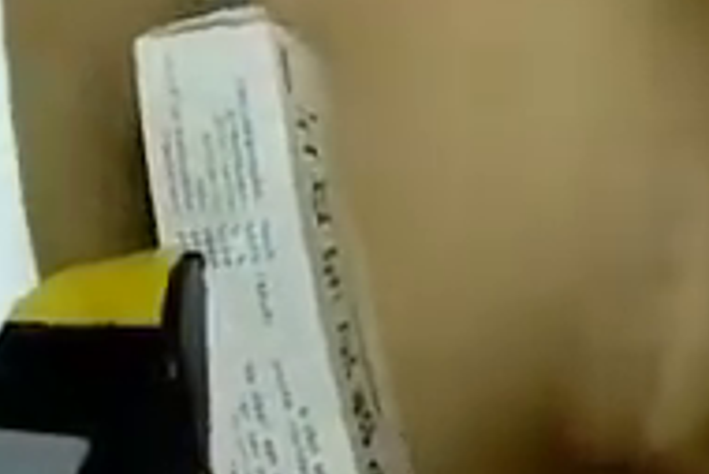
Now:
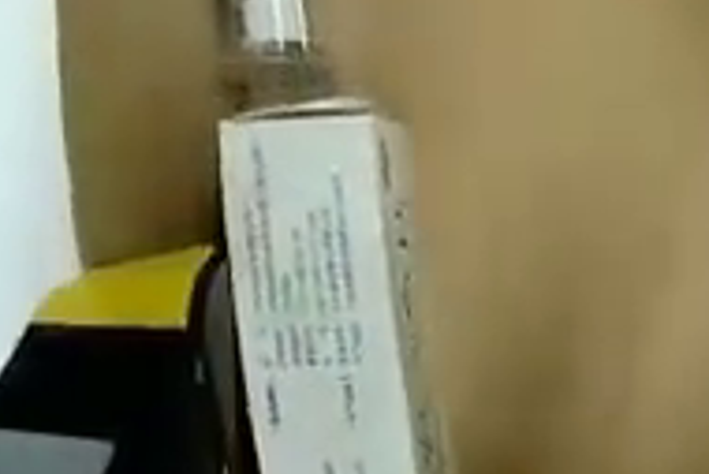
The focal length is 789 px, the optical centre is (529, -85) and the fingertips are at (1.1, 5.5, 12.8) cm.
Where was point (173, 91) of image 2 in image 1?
[114, 39]
